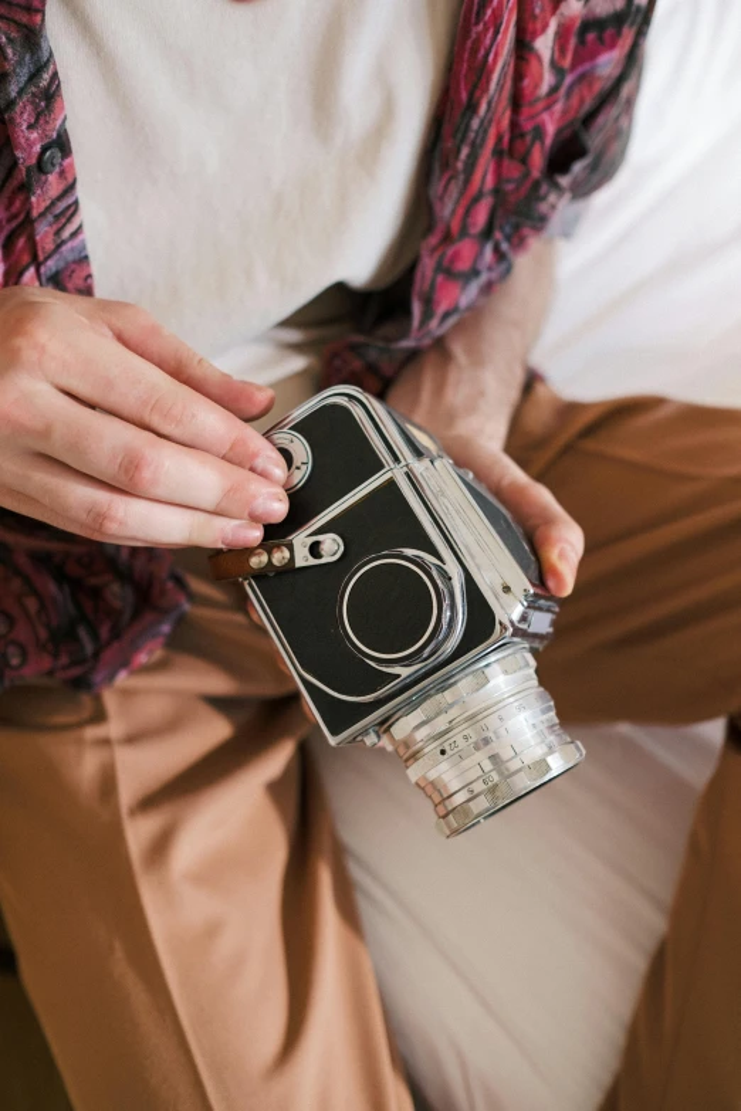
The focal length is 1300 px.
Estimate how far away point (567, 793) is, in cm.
68.1
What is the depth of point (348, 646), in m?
0.499
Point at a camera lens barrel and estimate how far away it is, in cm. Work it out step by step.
Position in the image: (483, 739)
Endpoints: (423, 792), (541, 687)
Size in pixels = sqrt((541 - 423)**2 + (792 - 687)**2) = 158 px
Physical size ~ 6.0 cm
Depth = focal length * physical size / size in pixels = 1300 * 6.0 / 158 = 49.4 cm
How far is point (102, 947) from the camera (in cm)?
58.2
